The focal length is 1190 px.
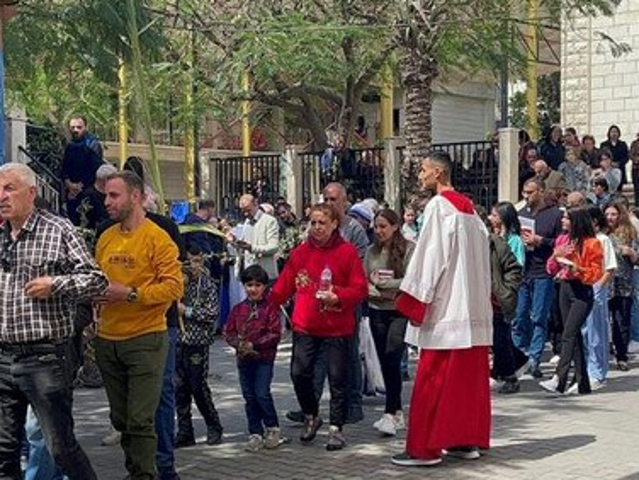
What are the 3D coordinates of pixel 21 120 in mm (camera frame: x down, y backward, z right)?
(-1402, -13793, -3487)

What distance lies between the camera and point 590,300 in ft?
37.0

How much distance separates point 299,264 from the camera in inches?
344

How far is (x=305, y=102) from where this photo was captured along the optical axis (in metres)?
24.6

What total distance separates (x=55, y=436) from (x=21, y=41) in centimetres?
755

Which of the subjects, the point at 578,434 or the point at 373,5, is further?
the point at 373,5

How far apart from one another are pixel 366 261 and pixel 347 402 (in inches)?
52.3

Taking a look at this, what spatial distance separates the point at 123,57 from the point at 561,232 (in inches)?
208

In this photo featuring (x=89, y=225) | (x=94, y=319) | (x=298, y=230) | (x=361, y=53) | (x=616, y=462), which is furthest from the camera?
(x=361, y=53)

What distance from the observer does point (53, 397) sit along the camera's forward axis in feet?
19.1

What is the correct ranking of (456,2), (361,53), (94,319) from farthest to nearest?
(361,53)
(456,2)
(94,319)

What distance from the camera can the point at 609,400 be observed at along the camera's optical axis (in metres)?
11.1

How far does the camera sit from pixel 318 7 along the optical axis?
21.2 meters

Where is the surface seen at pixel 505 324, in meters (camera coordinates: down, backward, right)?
(0.78, -11.07, 1.72)

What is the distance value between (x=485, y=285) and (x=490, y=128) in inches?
1518

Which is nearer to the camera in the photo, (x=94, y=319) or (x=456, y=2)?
(x=94, y=319)

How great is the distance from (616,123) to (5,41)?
17605mm

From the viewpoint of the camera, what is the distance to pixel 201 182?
85.0 ft

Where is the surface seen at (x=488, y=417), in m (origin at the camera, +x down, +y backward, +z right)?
(1.25, -8.43, 1.19)

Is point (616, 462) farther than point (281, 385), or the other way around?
point (281, 385)

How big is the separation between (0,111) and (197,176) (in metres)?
14.5

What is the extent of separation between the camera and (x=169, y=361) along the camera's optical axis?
7518mm

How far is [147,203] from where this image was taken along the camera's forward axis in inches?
287
